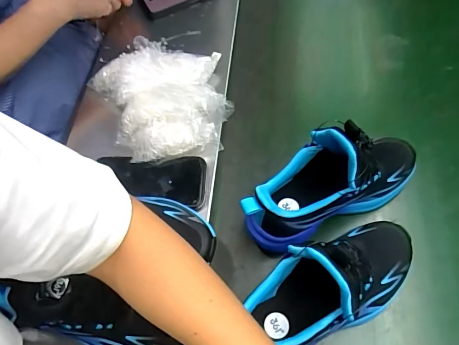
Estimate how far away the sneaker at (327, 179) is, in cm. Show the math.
Edge pixels: (245, 222), (410, 144)
Actual size across the line of sight ≈ 21.5 cm
Apparent size = √((410 - 245)² + (222 - 144)²) = 183 px
Focal length ≈ 370 px
Depth = focal length × actual size / apparent size = 370 × 21.5 / 183 = 43.5 cm
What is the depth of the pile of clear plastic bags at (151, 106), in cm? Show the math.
Edge pixels: (89, 87), (214, 87)
Actual size across the line of sight ≈ 18.6 cm
Apparent size = 214 - 89 = 125 px
Depth = focal length × actual size / apparent size = 370 × 18.6 / 125 = 55.1 cm
